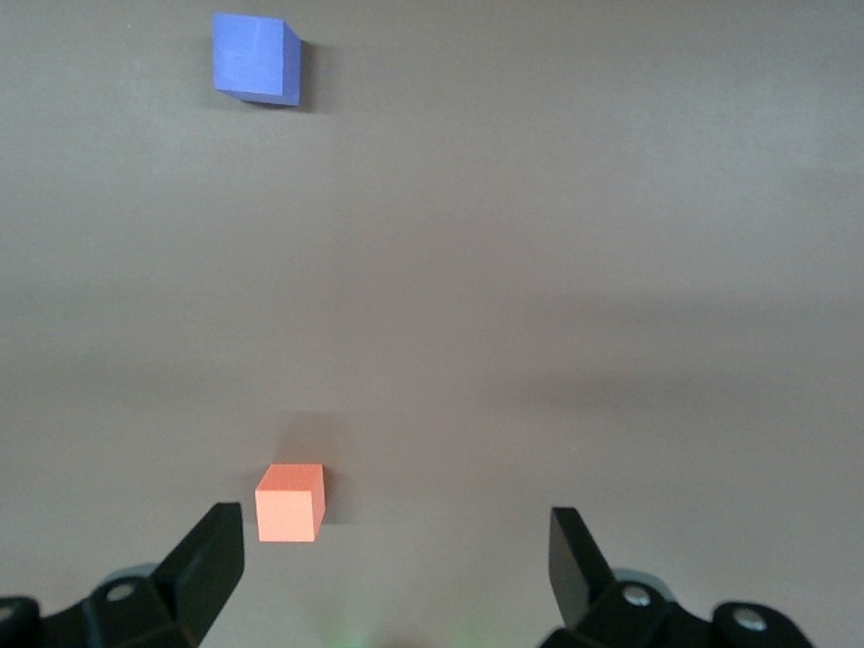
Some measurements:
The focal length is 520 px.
wrist cam up-down from the tool axis to the blue block	26.1 cm up
fingertip-to-blue block lateral offset	13.8 cm to the left
fingers to the blue block forward along the gripper's pointing direction	31.2 cm
